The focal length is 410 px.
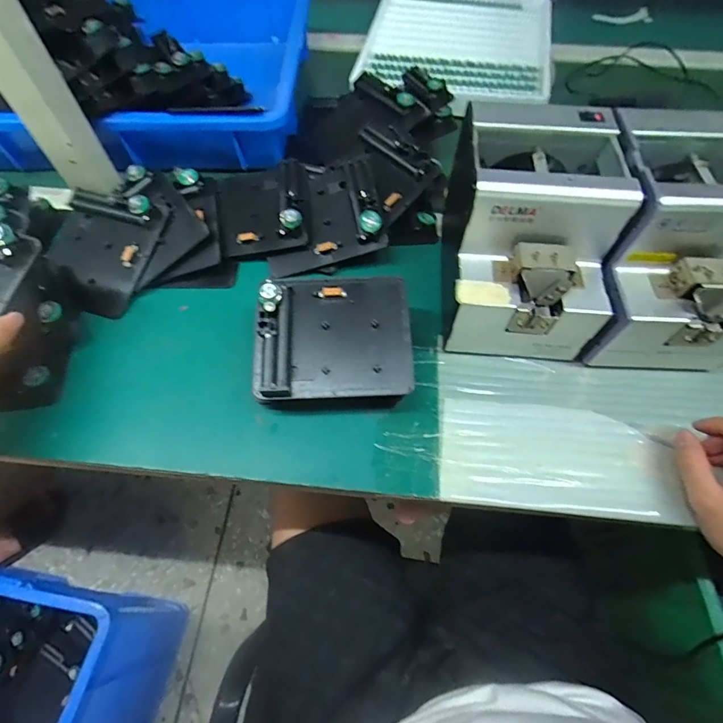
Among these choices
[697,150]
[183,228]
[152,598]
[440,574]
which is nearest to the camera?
[697,150]

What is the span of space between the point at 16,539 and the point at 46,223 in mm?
929

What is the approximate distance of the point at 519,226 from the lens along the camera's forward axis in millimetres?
328

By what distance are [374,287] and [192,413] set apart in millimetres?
204

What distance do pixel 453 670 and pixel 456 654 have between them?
0.015 metres

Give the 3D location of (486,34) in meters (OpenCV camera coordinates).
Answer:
(0.216, -0.565, 0.705)

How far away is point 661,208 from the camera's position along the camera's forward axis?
0.298m

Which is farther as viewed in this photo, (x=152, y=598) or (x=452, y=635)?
(x=152, y=598)

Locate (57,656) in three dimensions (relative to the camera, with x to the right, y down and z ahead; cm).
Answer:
(-57.5, 55.8, 77.0)

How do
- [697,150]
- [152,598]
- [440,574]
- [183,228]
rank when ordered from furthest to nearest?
[152,598], [440,574], [183,228], [697,150]

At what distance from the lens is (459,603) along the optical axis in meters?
0.479

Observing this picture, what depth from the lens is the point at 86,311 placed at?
1.372ft

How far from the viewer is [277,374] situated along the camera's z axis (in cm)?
33.5

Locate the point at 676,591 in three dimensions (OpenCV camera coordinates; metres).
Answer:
(0.444, 0.325, 0.575)

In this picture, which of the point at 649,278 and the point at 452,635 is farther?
the point at 452,635

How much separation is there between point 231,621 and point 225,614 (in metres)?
0.022

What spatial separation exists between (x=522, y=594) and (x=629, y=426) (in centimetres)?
23.6

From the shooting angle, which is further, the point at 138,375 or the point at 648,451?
the point at 138,375

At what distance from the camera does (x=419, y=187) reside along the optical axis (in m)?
0.470

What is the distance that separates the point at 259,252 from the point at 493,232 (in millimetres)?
246

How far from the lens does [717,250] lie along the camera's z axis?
0.328 m

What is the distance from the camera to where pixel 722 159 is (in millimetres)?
308

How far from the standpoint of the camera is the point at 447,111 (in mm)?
530
